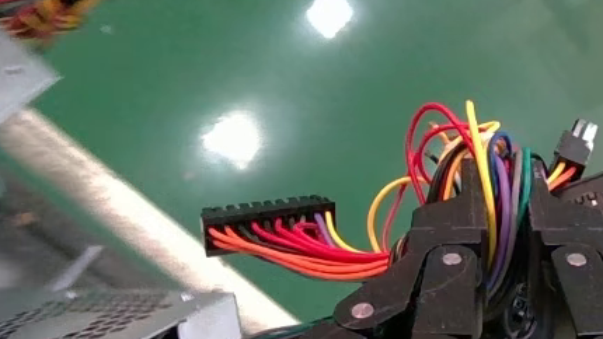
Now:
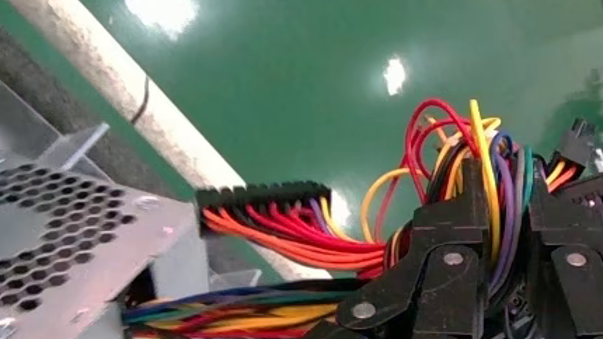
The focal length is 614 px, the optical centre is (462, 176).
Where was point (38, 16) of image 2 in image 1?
[129, 232]
